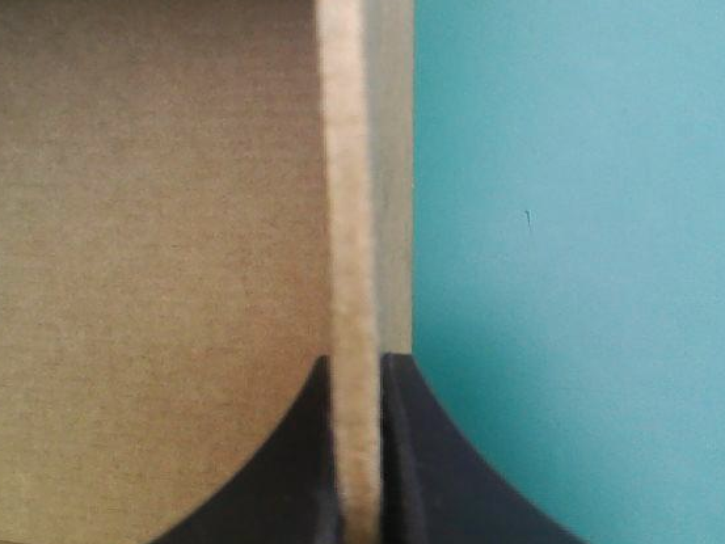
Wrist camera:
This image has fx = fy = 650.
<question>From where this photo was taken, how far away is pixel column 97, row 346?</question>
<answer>Roughly 19.8 cm.</answer>
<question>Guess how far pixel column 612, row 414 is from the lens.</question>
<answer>36.3 cm, roughly.</answer>
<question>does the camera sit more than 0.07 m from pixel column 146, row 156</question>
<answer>Yes.</answer>
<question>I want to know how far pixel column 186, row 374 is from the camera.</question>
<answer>That's 19.6 cm.</answer>
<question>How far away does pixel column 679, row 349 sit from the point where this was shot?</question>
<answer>It's roughly 36.3 cm from the lens.</answer>
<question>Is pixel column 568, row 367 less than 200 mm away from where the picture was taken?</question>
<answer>No.</answer>
